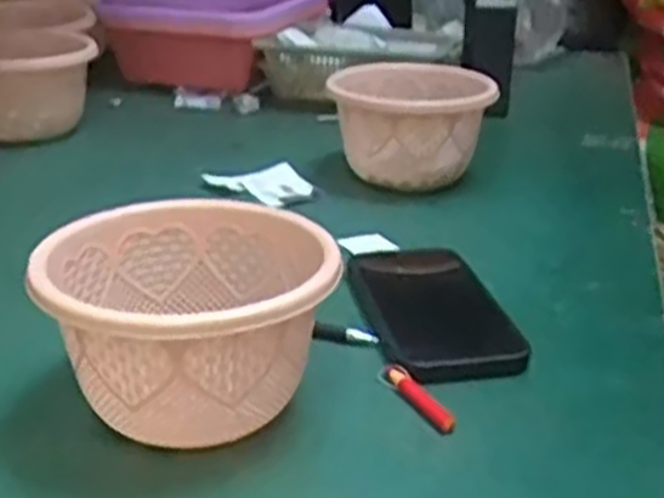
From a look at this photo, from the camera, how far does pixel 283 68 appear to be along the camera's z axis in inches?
39.25

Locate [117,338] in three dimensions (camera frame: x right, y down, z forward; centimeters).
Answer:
(-9.4, 3.9, 40.3)

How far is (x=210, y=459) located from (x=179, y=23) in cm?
74.5

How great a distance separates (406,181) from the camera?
0.783 m

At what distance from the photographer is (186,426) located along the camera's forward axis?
1.428ft

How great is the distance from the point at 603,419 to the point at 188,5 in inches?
29.80

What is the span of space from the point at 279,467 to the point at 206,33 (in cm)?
72.0

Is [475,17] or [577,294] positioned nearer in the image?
[577,294]

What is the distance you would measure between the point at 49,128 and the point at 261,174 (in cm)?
23.1

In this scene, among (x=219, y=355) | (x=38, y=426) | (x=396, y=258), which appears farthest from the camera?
(x=396, y=258)

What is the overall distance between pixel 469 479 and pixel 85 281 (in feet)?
0.731

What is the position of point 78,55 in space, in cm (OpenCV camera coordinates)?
(-24.2, -18.5, 88.1)

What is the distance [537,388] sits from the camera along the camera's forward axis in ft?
1.671

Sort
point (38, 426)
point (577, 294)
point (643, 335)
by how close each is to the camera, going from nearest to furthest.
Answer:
point (38, 426), point (643, 335), point (577, 294)

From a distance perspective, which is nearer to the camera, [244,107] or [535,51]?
[244,107]

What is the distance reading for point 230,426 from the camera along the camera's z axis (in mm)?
437

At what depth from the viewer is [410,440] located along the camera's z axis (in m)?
0.459

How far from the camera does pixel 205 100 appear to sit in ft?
3.330

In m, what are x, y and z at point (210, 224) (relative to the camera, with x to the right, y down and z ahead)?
(-0.068, -0.014, 0.516)

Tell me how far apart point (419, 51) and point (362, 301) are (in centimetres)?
52.4

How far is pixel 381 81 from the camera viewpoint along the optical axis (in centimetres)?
81.9

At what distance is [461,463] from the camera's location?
1.453ft

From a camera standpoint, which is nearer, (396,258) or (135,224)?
(135,224)
